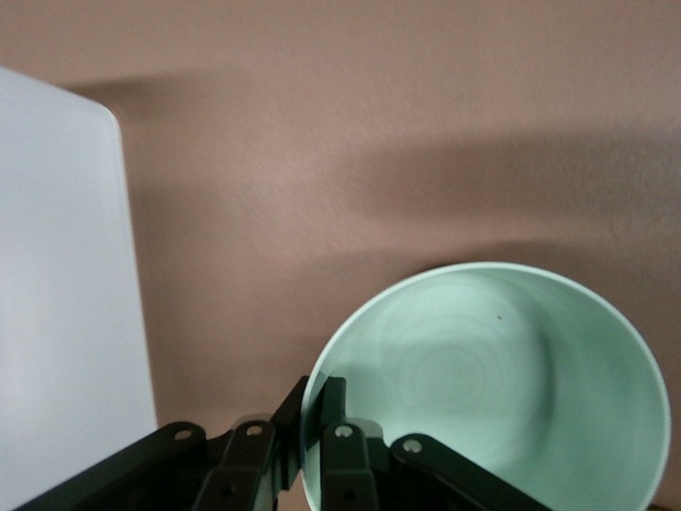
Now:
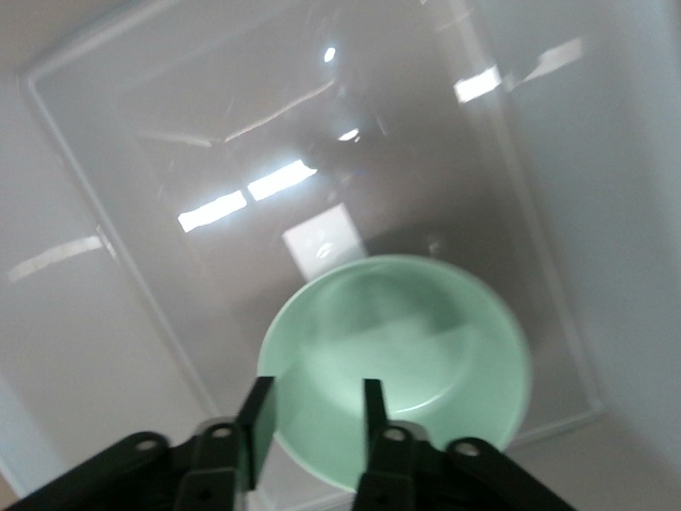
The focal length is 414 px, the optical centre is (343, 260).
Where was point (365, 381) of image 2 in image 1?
on the gripper
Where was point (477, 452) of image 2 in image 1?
on the gripper
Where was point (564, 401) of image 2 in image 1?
out of view
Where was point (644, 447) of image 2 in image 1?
out of view
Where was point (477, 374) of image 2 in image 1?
out of view
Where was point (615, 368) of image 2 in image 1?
out of view
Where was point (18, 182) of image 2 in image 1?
out of view
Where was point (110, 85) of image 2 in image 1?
out of view
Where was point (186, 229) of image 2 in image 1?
out of view
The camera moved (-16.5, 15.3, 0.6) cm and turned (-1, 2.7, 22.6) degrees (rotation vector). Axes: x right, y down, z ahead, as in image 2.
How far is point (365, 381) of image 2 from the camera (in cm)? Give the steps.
Match in image 1: it moves with the camera, so can't triangulate
Estimated depth ≈ 15.6 cm
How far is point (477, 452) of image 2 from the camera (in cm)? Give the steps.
Match in image 1: it moves with the camera, so can't triangulate
Estimated depth ≈ 10.7 cm
